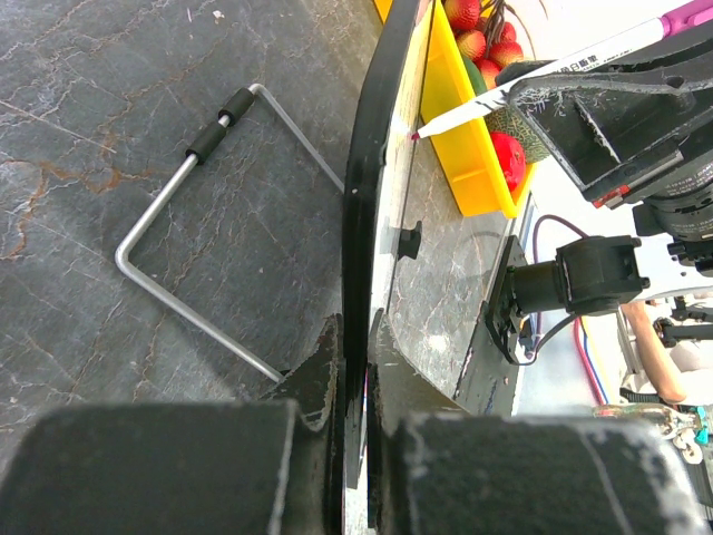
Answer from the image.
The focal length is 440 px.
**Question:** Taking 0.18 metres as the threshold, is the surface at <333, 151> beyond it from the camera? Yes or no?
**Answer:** Yes.

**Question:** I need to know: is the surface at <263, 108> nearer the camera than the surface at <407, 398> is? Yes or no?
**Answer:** No.

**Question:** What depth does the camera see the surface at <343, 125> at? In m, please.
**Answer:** That's 0.345 metres.

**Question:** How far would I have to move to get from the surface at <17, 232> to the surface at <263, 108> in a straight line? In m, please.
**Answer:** I get 0.160 metres.

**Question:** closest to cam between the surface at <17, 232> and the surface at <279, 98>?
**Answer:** It looks like the surface at <17, 232> is nearer.

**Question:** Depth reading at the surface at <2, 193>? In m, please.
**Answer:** 0.156 metres from the camera.

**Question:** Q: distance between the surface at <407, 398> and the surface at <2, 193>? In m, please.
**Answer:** Close to 0.165 metres.

